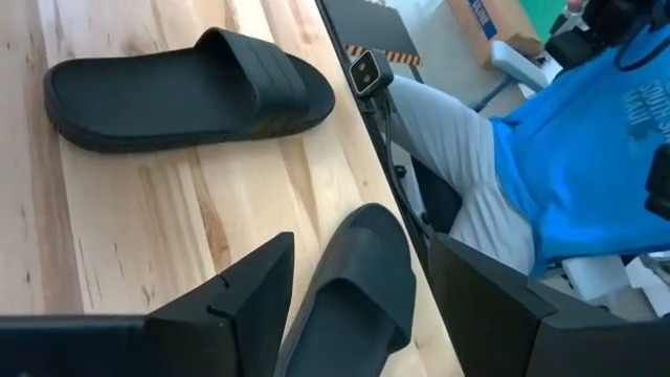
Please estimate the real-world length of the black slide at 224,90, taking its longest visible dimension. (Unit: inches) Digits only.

10

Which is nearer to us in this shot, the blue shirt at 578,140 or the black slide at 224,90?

black slide

